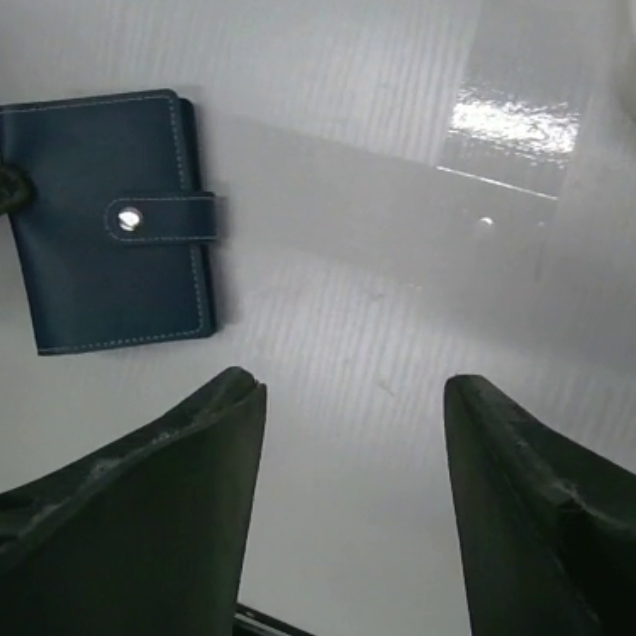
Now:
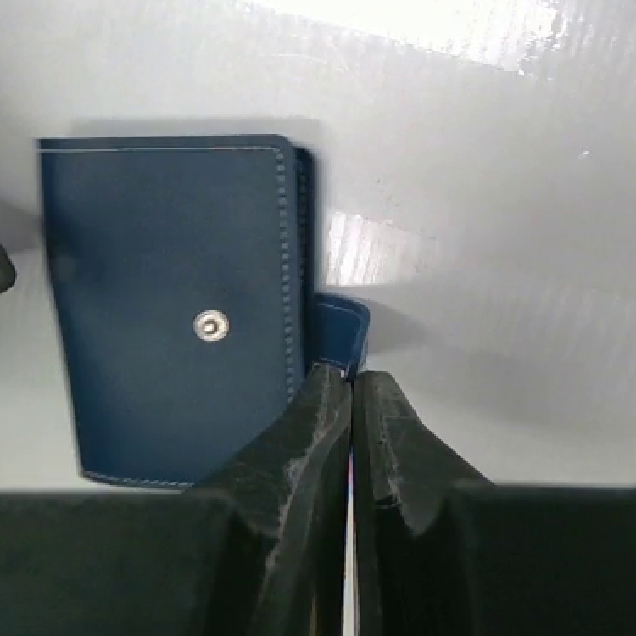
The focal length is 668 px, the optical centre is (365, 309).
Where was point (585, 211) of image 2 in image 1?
[485, 256]
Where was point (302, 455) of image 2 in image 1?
on the gripper
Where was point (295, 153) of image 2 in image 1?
moved
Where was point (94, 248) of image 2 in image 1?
moved
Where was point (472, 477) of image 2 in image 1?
on the gripper
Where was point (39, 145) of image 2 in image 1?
moved
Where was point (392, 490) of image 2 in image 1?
on the gripper
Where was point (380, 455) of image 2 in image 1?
on the gripper
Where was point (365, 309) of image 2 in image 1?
moved
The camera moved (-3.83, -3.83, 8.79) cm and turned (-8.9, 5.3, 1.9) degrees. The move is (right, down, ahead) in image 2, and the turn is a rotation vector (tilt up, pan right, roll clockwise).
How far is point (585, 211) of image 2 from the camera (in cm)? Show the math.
In image 1: (485, 256)
Lens distortion: small
With the camera's turn undone = (485, 256) rotated by (8.9, -5.3, -1.9) degrees = (421, 148)
Shift in x = 421 - 585 = -164 px
Pixels from centre = 421 - 365 = 56 px
Depth = (focal length * move right - pixels from centre * move ahead) / shift = (668 * (-3.83) - 56 * 8.79) / (-164) = (-2558.44 - 492.24) / (-164) = -3050.68 / (-164) = 18.6 cm
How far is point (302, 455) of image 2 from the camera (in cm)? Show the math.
In image 1: it moves with the camera, so can't triangulate
Depth: about 9.2 cm
